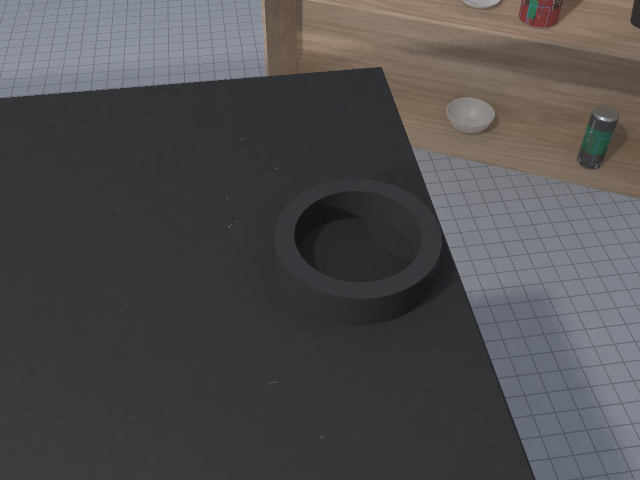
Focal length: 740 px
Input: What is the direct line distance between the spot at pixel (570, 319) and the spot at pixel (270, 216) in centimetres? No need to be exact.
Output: approx 96 cm
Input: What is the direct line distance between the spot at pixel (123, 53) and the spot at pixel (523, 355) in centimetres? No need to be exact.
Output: approx 126 cm
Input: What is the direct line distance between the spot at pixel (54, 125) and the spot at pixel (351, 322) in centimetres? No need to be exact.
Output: approx 28 cm
